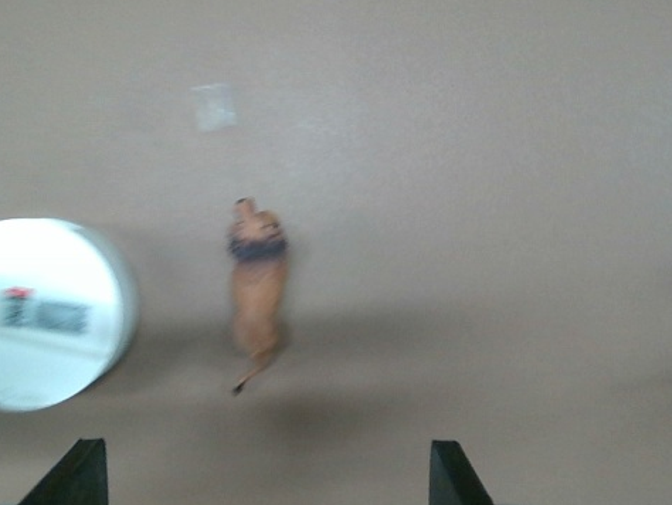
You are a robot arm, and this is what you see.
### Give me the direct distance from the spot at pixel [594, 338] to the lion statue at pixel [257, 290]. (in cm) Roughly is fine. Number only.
24

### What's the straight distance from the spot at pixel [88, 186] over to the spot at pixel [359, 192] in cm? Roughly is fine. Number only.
18

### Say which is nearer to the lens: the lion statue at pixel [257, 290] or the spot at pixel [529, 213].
lion statue at pixel [257, 290]

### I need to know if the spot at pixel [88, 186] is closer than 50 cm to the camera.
yes

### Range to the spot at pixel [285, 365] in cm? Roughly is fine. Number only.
37

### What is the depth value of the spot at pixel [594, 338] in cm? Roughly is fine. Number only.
39

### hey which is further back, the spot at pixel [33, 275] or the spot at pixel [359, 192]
spot at pixel [359, 192]

